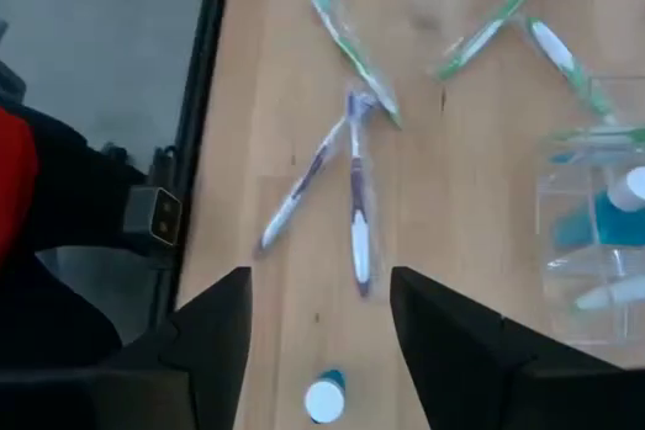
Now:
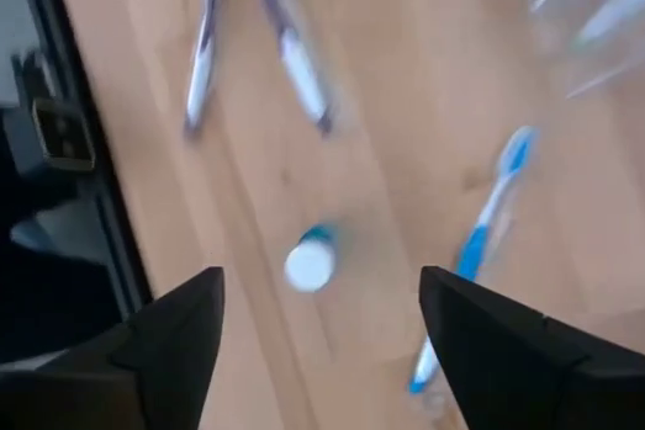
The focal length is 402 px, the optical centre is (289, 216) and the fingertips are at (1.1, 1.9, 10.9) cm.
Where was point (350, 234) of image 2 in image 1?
[358, 384]
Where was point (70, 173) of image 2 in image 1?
[156, 244]
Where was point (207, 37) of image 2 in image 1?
[300, 191]
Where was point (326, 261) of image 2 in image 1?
[340, 403]
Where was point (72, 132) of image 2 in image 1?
[170, 215]
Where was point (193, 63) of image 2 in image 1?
[282, 203]
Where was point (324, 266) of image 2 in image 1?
[338, 407]
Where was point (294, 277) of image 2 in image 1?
[308, 407]
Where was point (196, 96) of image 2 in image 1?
[275, 227]
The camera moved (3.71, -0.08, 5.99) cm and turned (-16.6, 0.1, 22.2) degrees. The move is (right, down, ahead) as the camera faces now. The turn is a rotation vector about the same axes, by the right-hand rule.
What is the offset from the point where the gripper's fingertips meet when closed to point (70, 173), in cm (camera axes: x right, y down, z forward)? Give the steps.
Match in image 1: (156, 244)
Lens distortion: small
Without the rotation = (156, 244) rotated by (16.6, -0.1, -22.2) degrees = (153, 178)
Shift in x = 153 - 70 = 83 px
Pixels from centre = 153 - 289 = -136 px
Depth = (focal length * move right - pixels from centre * move ahead) / shift = (402 * 3.71 - (-136) * 5.99) / 83 = (1491.42 - (-814.64)) / 83 = 2306.06 / 83 = 27.8 cm
Right of the camera = (x - centre x) * depth / focal length = (70 - 289) * 27.8 / 402 = -15.1 cm
Down from the camera = (y - centre y) * depth / focal length = (173 - 216) * 27.8 / 402 = -3.0 cm
From the fingertips = (right, down, depth) - fingertips = (-15.1, -3.0, 27.8) - (1.1, 1.9, 10.9) = (-16.2, -4.9, 16.9) cm
If I closed now, would that point be between the fingertips? no
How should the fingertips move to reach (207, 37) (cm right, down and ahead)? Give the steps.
Match in image 1: (300, 191)
Lens distortion: small
Without the rotation = (300, 191) rotated by (16.6, -0.1, -22.2) degrees = (266, 69)
Shift in x = 266 - 207 = 59 px
Pixels from centre = 266 - 289 = -23 px
Depth = (focal length * move right - pixels from centre * move ahead) / shift = (402 * 3.71 - (-23) * 5.99) / 59 = (1491.42 - (-137.77)) / 59 = 1629.19 / 59 = 27.6 cm
Right of the camera = (x - centre x) * depth / focal length = (207 - 289) * 27.6 / 402 = -5.6 cm
Down from the camera = (y - centre y) * depth / focal length = (37 - 216) * 27.6 / 402 = -12.3 cm
From the fingertips = (right, down, depth) - fingertips = (-5.6, -12.3, 27.6) - (1.1, 1.9, 10.9) = (-6.7, -14.2, 16.7) cm
If I closed now, would that point be between the fingertips? no
